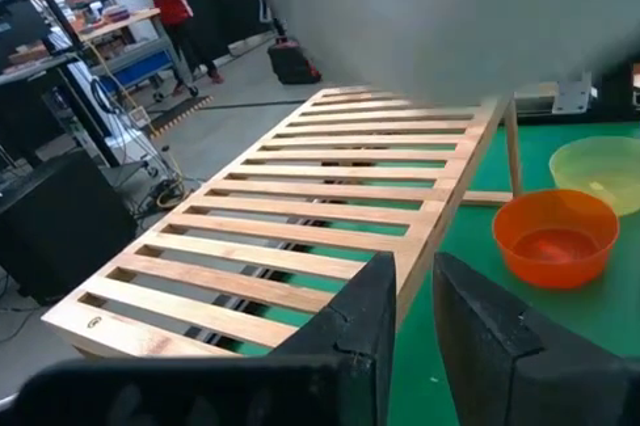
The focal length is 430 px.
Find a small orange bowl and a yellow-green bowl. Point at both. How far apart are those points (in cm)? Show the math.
Small orange bowl: at (556, 224), depth ~ 47.8 cm
Yellow-green bowl: at (609, 167), depth ~ 52.1 cm
Offset in the image plane ~ 10.8 cm
Depth offset = 52.1 - 47.8 = 4.3 cm
Total distance = sqrt(offset in the image plane**2 + depth offset**2) = sqrt(10.8**2 + 4.3**2) = 11.6 cm
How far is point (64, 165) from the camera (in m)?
2.083
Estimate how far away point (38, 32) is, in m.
2.555
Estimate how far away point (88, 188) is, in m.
2.187
